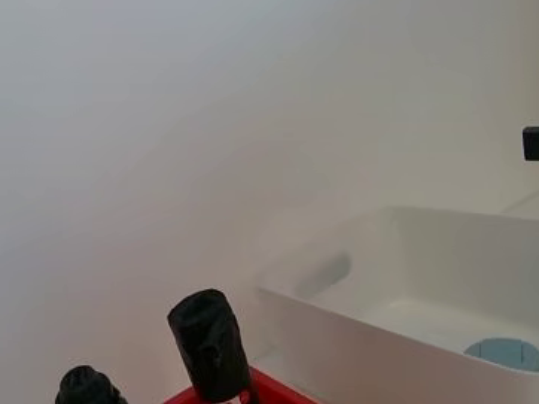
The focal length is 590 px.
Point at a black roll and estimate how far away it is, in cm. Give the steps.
Position in the image: (203, 321)
Edges: (202, 401), (250, 382)
Span in pixels = sqrt((250 - 202)^2 + (401 - 382)^2) = 52 px
Physical span ≈ 3.7 cm
Depth = focal length * physical span / span in pixels = 590 * 3.7 / 52 = 42.0 cm
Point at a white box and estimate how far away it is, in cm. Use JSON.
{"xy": [377, 306], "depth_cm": 63.2}
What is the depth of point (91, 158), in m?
0.507
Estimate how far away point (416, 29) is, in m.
0.669
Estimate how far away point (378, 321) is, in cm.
61.6
